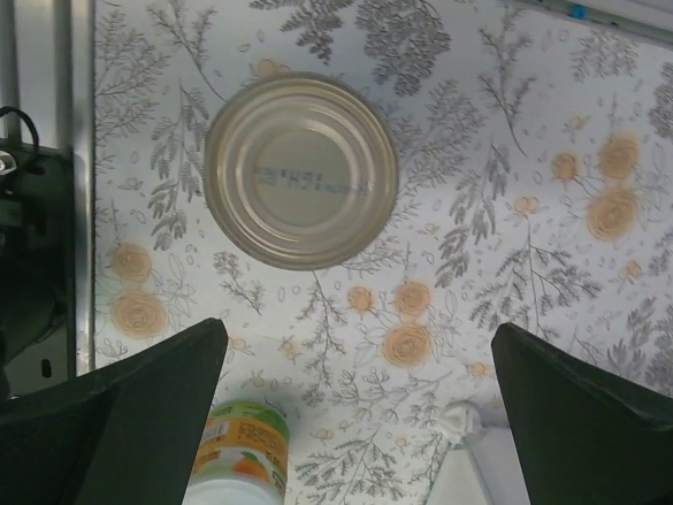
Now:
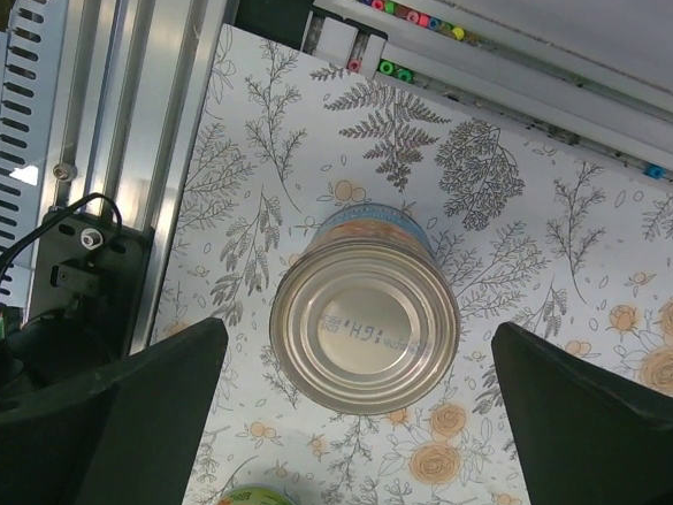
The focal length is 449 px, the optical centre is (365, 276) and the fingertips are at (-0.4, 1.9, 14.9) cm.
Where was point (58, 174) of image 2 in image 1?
out of view
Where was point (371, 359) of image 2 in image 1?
[315, 207]
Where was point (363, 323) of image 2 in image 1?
[300, 170]
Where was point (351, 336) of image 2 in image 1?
[290, 186]
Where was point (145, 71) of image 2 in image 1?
out of view
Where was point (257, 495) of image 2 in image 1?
[238, 407]
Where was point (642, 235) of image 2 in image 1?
[572, 77]
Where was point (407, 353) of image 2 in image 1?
[351, 197]
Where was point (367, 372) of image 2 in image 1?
[313, 222]
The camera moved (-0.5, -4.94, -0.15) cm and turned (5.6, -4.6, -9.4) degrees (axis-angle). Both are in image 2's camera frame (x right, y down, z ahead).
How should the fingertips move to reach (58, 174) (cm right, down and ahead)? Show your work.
Same point in image 1: out of view, so can't triangulate
Estimated depth ≈ 28.5 cm
Right of the camera ≈ -19.8 cm
Down from the camera ≈ -6.6 cm
From the fingertips = (right, down, depth) - fingertips = (-19.8, -6.6, 28.5) - (-0.4, 1.9, 14.9) = (-19.4, -8.5, 13.6) cm
Would closing now pinch that exact spot? no
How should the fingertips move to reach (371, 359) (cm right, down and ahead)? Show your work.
Same point in image 1: (315, 207)
Lens distortion: small
Without the rotation = (315, 207) rotated by (-5.6, 4.6, 9.4) degrees = (360, 247)
Disparity in y = 247 - 359 = -112 px
Pixels from centre = 247 - 276 = -29 px
Depth = (focal length × move down - pixels from centre × move ahead) / disparity = (449 × (-4.94) - (-29) × (-0.15)) / (-112) = (-2218.06 - 4.35) / (-112) = -2222.41 / (-112) = 19.8 cm
Right of the camera = (x - centre x) × depth / focal length = (371 - 365) × 19.8 / 449 = 0.3 cm
Down from the camera = (y - centre y) × depth / focal length = (359 - 276) × 19.8 / 449 = 3.7 cm
From the fingertips = (right, down, depth) - fingertips = (0.3, 3.7, 19.8) - (-0.4, 1.9, 14.9) = (0.7, 1.8, 4.9) cm
Would closing now pinch that exact spot? no
